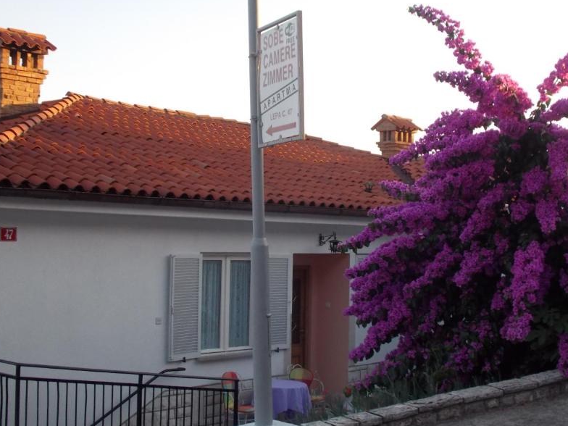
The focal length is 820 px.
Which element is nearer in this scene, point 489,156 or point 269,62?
point 269,62

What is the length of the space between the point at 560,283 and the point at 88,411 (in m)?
5.78

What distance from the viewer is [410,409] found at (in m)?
6.99

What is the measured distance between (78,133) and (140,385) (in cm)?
482

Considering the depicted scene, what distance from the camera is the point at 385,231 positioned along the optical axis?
356 inches

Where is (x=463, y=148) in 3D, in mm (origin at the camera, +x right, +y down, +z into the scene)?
(1815, -649, 8328)

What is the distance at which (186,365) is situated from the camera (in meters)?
11.3

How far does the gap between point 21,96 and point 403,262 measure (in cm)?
843

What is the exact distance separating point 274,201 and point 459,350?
171 inches

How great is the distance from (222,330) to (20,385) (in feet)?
10.4

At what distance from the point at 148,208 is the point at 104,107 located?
18.1ft

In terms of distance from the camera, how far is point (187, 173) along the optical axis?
1214cm

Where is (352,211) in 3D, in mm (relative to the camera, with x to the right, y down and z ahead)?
(1088, -29, 13093)

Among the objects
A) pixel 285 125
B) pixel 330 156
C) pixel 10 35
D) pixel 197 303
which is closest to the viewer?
pixel 285 125

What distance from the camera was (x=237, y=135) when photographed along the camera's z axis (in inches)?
665

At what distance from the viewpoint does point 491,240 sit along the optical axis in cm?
873

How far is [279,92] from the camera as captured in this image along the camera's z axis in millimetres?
6003

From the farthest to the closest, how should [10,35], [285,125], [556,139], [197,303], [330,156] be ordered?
[330,156] > [10,35] > [197,303] > [556,139] > [285,125]

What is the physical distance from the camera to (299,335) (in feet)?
46.8

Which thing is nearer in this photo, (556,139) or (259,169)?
(259,169)

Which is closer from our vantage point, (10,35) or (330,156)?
(10,35)

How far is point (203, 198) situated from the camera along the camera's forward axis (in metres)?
11.1

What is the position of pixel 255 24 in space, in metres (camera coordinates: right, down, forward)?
(-0.22, -1.44, 6.30)
